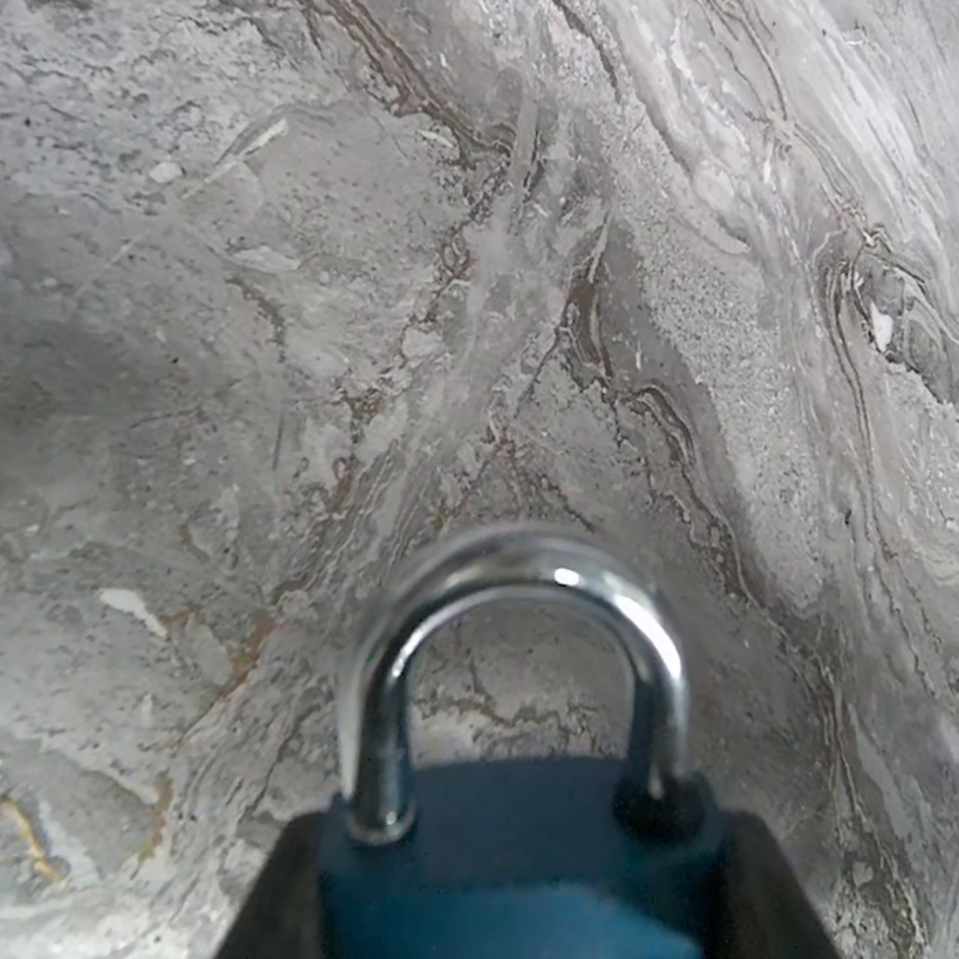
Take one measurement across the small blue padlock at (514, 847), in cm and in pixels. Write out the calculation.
Physical size ≈ 3.5 cm
Edge pixels: (325, 833), (717, 863)
Apparent size = sqrt((717 - 325)^2 + (863 - 833)^2) = 393 px
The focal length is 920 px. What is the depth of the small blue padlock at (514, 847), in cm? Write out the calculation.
Distance = focal length * physical size / apparent size = 920 * 3.5 / 393 = 8.2 cm
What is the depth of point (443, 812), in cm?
8.6
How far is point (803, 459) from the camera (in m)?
0.347
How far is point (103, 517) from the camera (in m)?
0.168
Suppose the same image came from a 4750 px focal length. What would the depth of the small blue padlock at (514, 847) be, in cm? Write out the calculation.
Distance = focal length * physical size / apparent size = 4750 * 3.5 / 393 = 42.3 cm
